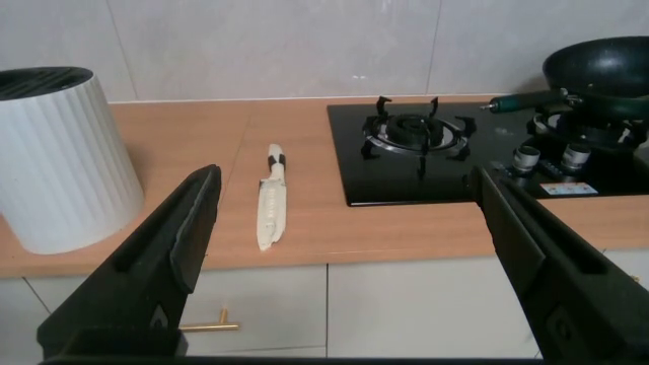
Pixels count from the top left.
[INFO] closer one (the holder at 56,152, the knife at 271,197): holder
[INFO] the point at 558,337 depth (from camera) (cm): 7.9
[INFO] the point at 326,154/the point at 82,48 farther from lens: point at 82,48
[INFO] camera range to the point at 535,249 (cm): 8.7
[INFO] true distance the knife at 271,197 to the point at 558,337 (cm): 40.9
